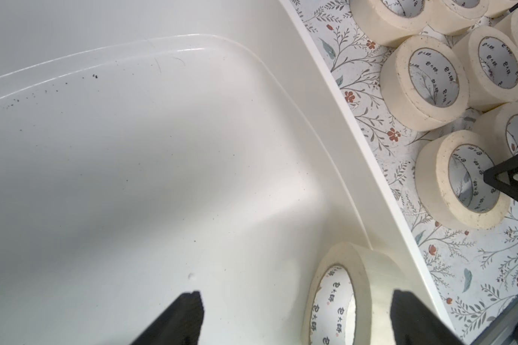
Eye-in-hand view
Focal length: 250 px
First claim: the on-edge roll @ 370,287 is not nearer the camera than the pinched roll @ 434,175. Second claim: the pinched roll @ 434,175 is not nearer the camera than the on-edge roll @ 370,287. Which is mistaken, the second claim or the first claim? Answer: the first claim
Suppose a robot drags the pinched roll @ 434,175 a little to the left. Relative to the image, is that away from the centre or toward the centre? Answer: toward the centre
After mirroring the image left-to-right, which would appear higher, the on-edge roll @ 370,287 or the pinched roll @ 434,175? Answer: the pinched roll
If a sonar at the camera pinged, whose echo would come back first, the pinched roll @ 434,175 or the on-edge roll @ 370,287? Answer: the on-edge roll
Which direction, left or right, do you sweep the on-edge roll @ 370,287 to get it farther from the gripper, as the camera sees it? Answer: right
